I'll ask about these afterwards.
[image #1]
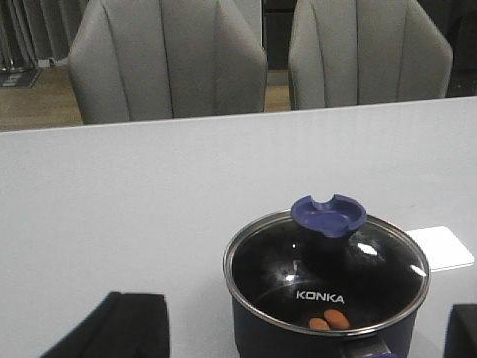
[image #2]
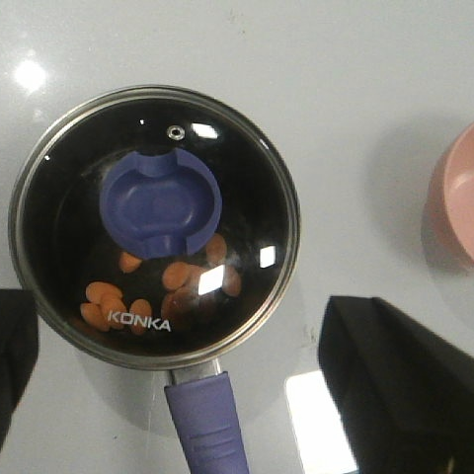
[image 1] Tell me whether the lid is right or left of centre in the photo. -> Right.
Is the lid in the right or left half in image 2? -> Left.
